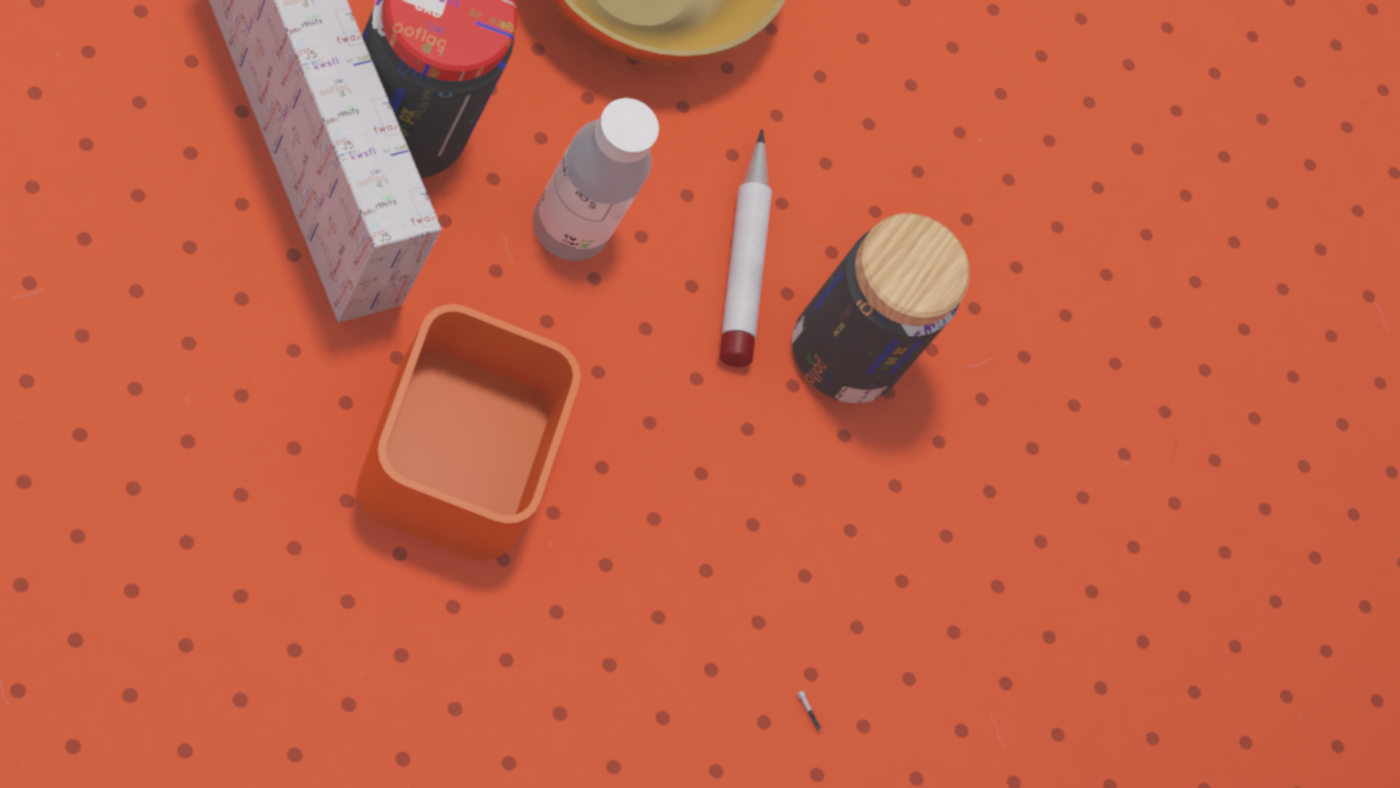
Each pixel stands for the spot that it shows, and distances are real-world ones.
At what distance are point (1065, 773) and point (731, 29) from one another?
44.5cm

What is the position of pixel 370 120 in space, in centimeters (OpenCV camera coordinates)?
(-16.5, -13.7, 176.9)

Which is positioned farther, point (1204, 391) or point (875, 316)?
point (1204, 391)

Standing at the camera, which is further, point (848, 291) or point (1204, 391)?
point (1204, 391)

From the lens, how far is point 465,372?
1.833 metres

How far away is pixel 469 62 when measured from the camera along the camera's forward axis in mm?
1761

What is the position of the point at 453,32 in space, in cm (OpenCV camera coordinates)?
(-12.3, -18.1, 176.5)

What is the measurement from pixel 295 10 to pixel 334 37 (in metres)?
0.024

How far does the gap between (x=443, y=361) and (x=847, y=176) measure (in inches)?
10.45

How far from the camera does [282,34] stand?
178.3 centimetres

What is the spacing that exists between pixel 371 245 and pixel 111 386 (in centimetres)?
15.4

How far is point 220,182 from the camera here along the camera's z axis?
1838 millimetres

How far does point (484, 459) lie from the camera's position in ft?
5.963

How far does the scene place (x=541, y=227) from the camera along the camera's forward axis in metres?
1.869

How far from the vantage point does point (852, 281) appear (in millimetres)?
1808

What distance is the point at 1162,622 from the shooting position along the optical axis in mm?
1898

